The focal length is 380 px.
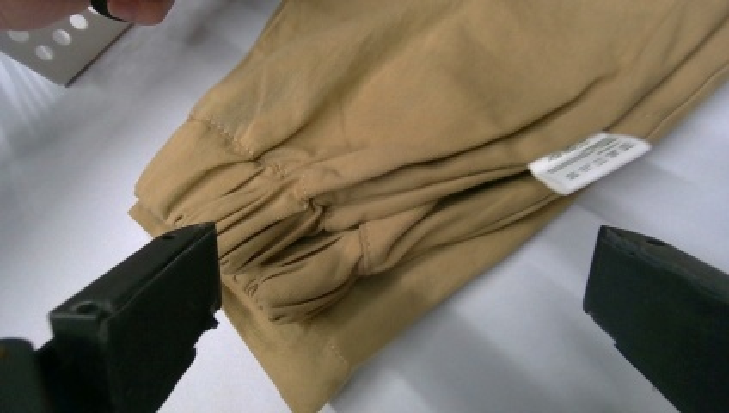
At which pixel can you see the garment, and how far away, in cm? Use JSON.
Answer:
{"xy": [411, 155], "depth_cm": 11.2}

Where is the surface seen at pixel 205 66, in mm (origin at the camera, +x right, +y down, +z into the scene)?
(-94, -83, 221)

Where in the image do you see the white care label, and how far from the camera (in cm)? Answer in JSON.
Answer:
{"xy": [588, 160], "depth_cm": 10.3}

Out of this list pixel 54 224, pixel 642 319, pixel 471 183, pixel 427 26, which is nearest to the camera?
pixel 642 319

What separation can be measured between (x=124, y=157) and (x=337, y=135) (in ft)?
0.468

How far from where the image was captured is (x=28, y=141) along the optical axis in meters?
0.253

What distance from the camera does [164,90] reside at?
0.225m

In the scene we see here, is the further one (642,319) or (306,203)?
(306,203)

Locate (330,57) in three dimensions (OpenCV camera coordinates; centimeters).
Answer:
(-1.3, -5.7, 14.3)

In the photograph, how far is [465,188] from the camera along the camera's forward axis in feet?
0.364

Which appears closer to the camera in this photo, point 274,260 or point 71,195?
point 274,260

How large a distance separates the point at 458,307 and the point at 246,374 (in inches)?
3.12

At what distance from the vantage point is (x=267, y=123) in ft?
0.463

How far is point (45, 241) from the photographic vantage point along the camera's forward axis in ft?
0.668

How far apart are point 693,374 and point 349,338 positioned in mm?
81

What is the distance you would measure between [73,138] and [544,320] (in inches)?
11.10

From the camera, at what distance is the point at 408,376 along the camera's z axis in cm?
11.6

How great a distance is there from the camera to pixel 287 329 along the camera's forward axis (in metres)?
0.126

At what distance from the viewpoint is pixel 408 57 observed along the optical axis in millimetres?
141
